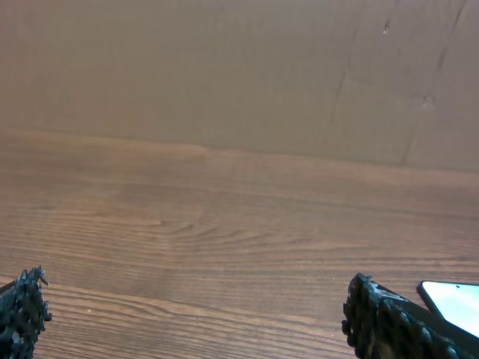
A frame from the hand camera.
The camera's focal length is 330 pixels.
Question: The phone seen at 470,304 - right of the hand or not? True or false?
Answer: True

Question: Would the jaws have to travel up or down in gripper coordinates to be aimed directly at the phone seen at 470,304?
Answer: Down

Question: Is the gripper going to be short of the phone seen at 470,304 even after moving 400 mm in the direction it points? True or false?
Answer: False

